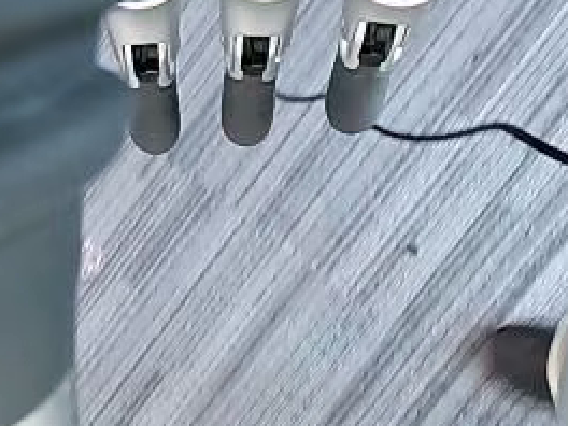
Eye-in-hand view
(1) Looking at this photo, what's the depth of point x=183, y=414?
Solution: 23.9 inches
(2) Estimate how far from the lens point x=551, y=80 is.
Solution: 23.0 inches
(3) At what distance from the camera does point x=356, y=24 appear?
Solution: 5.6 inches
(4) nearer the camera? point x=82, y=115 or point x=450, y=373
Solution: point x=82, y=115
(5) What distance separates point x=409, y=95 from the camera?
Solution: 23.9 inches
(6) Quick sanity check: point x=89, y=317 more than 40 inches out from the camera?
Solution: no
